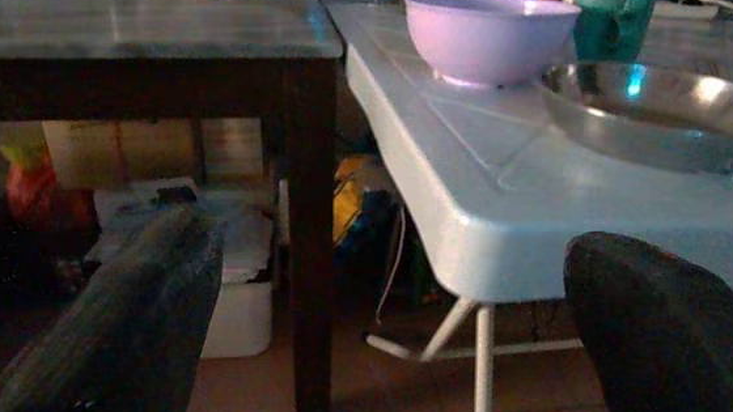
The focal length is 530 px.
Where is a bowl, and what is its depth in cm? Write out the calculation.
Pixel: (479, 39)
Endpoints: (412, 39), (567, 39)
Apparent size = 567 - 412 = 155 px
Real size ≈ 12.3 cm
Distance = focal length * real size / apparent size = 530 * 12.3 / 155 = 42.1 cm
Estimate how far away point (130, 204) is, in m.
1.103
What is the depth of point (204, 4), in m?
0.753
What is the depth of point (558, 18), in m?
0.385
